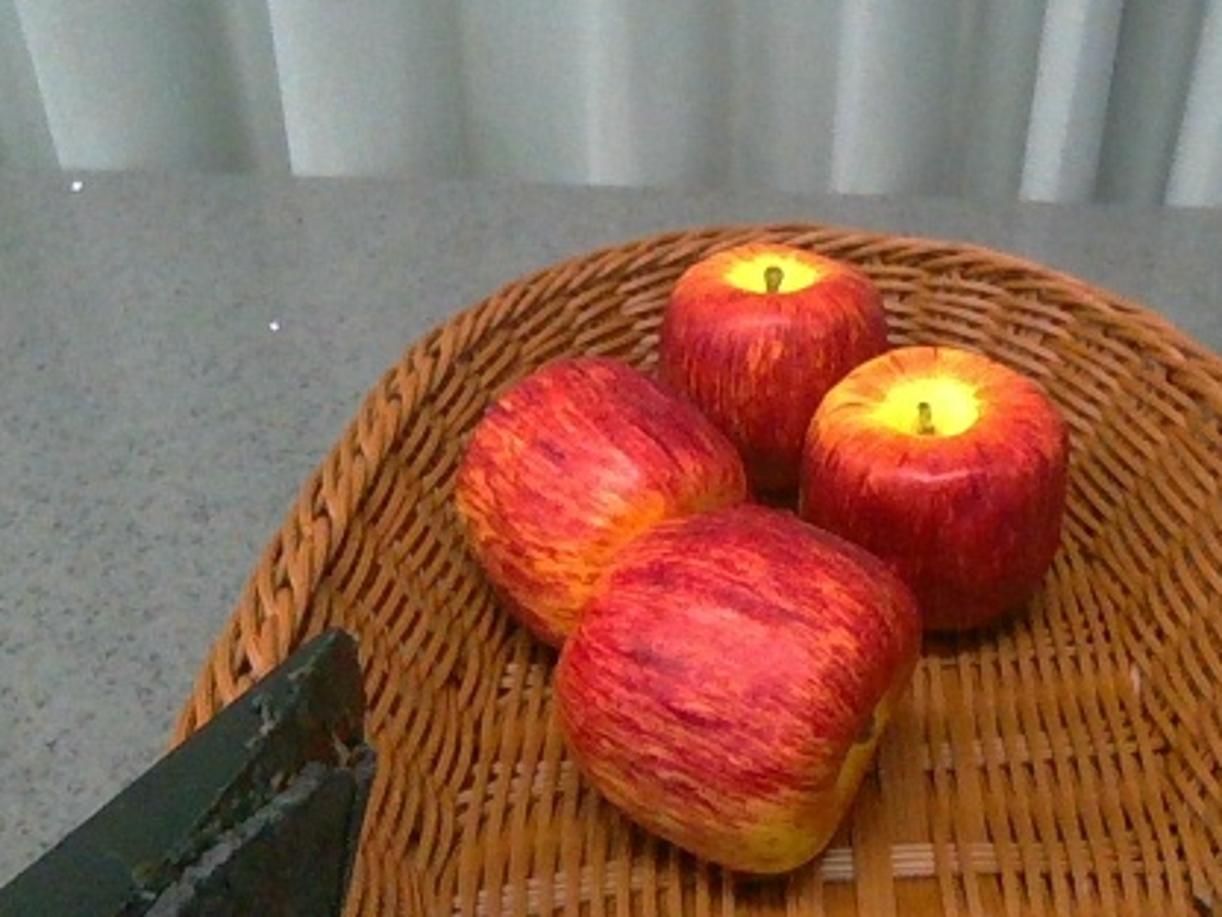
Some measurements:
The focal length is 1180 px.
By my estimate, the apple near (735,668) is 217 mm from the camera.
The breadth of the apple near (735,668) is about 62 mm.
